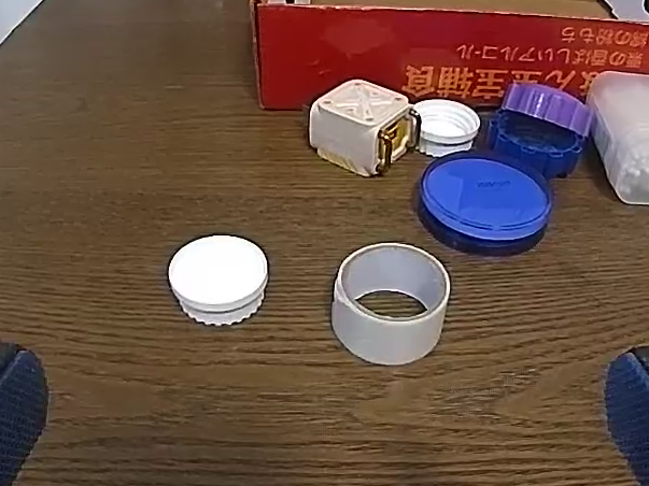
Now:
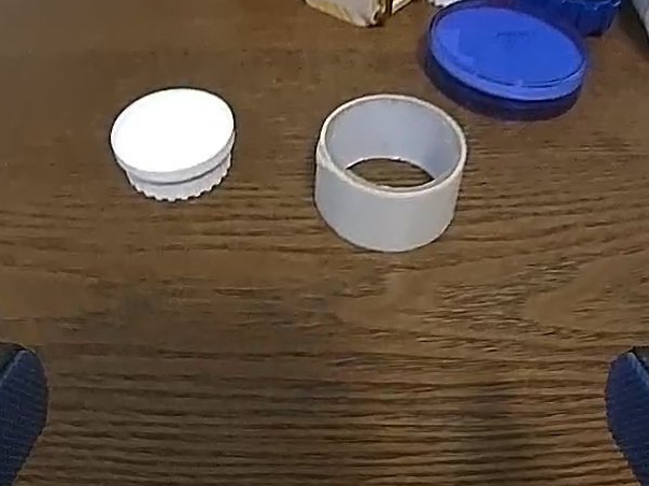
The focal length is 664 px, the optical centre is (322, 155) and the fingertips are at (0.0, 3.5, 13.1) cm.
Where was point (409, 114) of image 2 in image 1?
[406, 258]
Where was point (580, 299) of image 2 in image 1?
[543, 397]
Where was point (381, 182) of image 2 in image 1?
[384, 312]
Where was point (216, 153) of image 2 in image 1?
[255, 289]
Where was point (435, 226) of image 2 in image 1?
[427, 344]
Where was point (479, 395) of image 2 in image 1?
[463, 470]
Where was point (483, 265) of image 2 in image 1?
[465, 373]
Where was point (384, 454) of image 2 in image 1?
out of view
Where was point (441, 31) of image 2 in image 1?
[431, 183]
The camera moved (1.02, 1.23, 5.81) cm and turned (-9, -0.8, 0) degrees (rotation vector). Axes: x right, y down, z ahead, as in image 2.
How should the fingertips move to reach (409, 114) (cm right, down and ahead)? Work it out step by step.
In image 1: (406, 258)
Lens distortion: small
Corrected for the turn = (406, 258) rotated by (9, 0.8, 0) degrees = (414, 153)
Parallax in y = 153 - 114 = 39 px
Pixels from centre = 153 - 155 = -2 px
Depth = (focal length · move down - pixels from centre · move ahead) / parallax = (664 · 1.23 - (-2) · 5.81) / 39 = (816.72 - (-11.62)) / 39 = 828.34 / 39 = 21.2 cm
Right of the camera = (x - centre x) · depth / focal length = (409 - 322) · 21.2 / 664 = 2.8 cm
Down from the camera = (y - centre y) · depth / focal length = (114 - 155) · 21.2 / 664 = -1.3 cm
Offset = (right, down, depth) - fingertips = (2.8, -1.3, 21.2) - (0.0, 3.5, 13.1) = (2.8, -4.8, 8.1) cm
Between the fingers? no
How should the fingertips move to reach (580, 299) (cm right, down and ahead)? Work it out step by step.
In image 1: (543, 397)
Lens distortion: too large to triangulate
Depth ≈ 18.2 cm
Right of the camera ≈ 7.6 cm
Down from the camera ≈ 4.2 cm
Offset = (right, down, depth) - fingertips = (7.6, 4.2, 18.2) - (0.0, 3.5, 13.1) = (7.6, 0.7, 5.1) cm
Between the fingers? no
